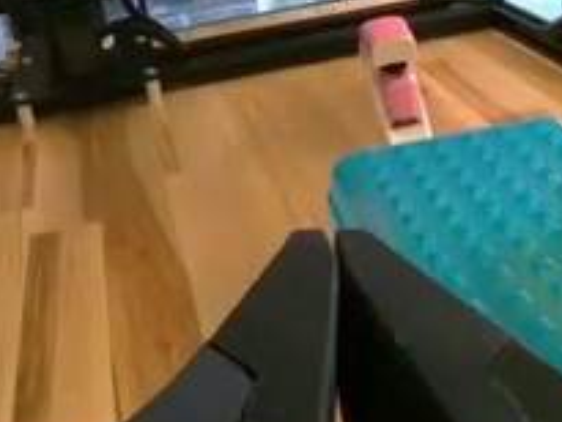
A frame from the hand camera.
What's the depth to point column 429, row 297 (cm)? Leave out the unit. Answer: 8.7
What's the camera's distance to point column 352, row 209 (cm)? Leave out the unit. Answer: 40.2
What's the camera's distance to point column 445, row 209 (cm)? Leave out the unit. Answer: 37.6
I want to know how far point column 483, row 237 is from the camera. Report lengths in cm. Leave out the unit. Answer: 35.2
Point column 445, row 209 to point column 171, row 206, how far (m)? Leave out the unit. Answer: 0.224
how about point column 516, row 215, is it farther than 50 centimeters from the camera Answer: No
